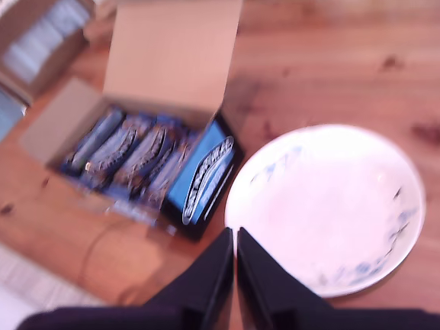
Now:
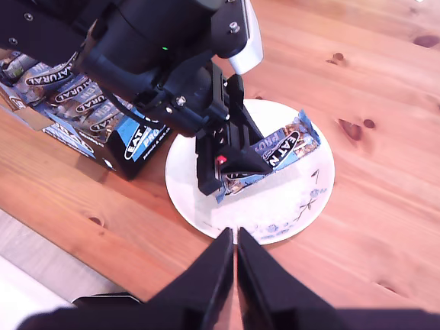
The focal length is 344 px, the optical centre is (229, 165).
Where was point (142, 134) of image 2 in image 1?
[197, 191]
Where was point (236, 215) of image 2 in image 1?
[315, 259]
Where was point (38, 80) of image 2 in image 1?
[99, 165]
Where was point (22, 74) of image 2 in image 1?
[86, 163]
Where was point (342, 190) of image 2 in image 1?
[439, 205]
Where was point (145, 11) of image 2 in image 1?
moved
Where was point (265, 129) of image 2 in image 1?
[328, 160]
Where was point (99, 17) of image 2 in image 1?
moved
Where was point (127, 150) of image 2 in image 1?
[184, 214]
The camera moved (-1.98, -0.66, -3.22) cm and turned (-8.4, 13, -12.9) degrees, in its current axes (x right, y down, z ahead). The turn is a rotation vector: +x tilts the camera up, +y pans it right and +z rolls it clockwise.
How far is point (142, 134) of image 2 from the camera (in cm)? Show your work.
Same point in image 1: (197, 191)
Lens distortion: small
Without the rotation = (197, 191) rotated by (8.4, -13, 12.9) degrees = (116, 123)
Shift in x = 116 − 142 = -26 px
Pixels from centre = 116 − 229 = -113 px
Depth = (focal length × move right − pixels from centre × move ahead) / shift = (344 × (-1.98) − (-113) × (-3.22)) / (-26) = (-681.12 − 363.86) / (-26) = -1044.98 / (-26) = 40.2 cm
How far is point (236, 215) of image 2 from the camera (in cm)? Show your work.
Same point in image 1: (315, 259)
Lens distortion: small
Without the rotation = (315, 259) rotated by (8.4, -13, 12.9) degrees = (218, 212)
Shift in x = 218 − 236 = -18 px
Pixels from centre = 218 − 229 = -11 px
Depth = (focal length × move right − pixels from centre × move ahead) / shift = (344 × (-1.98) − (-11) × (-3.22)) / (-18) = (-681.12 − 35.42) / (-18) = -716.54 / (-18) = 39.8 cm
